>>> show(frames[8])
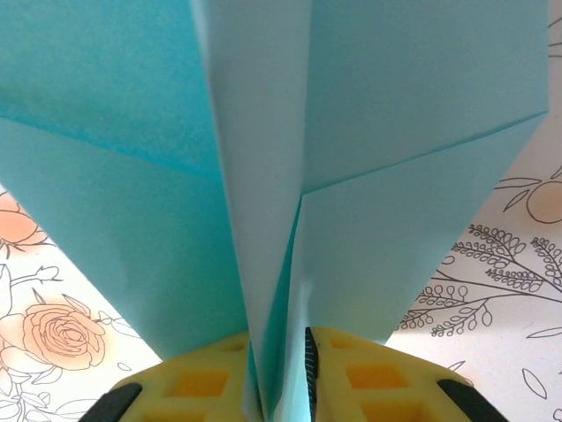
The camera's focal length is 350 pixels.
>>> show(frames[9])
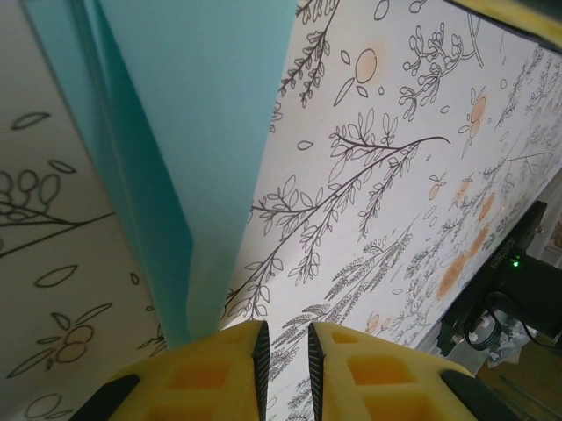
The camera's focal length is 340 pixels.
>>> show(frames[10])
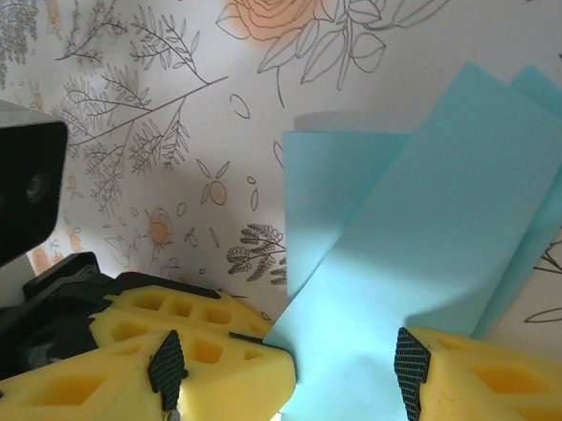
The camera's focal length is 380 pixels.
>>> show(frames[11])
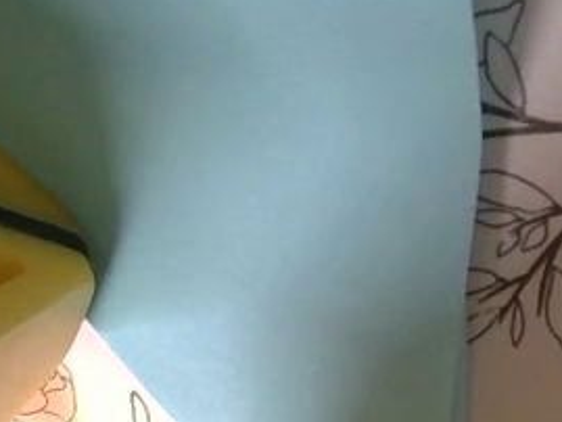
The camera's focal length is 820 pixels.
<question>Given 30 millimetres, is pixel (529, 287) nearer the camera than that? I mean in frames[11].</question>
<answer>no</answer>
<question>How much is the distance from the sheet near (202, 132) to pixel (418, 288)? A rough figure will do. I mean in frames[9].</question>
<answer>Roughly 186 millimetres in a straight line.</answer>
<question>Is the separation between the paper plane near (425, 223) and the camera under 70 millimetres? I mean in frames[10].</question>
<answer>no</answer>
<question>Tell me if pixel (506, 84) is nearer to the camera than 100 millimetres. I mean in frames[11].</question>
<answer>yes</answer>
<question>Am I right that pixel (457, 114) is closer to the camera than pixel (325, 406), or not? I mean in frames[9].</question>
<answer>no</answer>
